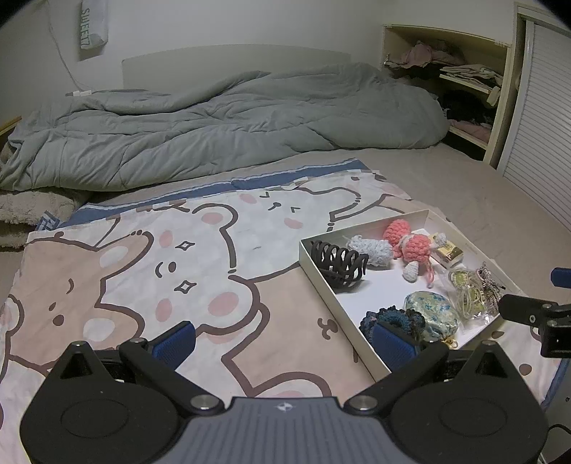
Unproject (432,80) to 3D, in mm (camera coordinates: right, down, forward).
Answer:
(811, -874, 1160)

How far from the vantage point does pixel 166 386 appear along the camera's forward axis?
2.40 inches

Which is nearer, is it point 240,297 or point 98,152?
point 240,297

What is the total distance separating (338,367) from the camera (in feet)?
0.979

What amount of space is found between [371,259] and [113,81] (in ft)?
4.108

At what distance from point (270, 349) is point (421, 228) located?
42.0 centimetres

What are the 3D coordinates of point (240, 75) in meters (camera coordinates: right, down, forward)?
(-0.189, -0.681, 1.008)

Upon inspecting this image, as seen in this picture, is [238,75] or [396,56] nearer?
[238,75]

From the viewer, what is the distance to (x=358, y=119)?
94.5 cm

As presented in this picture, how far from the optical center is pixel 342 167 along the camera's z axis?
78.6cm

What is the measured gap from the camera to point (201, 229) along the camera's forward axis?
1.683 ft

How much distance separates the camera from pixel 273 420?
50 millimetres

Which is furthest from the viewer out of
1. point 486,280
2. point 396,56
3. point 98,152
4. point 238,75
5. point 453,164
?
point 396,56

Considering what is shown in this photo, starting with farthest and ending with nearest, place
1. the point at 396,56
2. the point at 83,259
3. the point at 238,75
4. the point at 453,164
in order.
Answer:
the point at 396,56 → the point at 238,75 → the point at 453,164 → the point at 83,259

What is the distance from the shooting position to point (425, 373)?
6.8 centimetres

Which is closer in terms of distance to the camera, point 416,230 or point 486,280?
point 486,280

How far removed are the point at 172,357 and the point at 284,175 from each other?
65.9 centimetres

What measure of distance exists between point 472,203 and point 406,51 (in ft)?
3.948

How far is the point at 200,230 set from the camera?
1.673ft

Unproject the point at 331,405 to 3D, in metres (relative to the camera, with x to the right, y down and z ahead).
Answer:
(0.012, 0.042, 0.055)

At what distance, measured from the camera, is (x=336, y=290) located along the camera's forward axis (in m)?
0.402

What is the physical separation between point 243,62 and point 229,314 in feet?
3.813
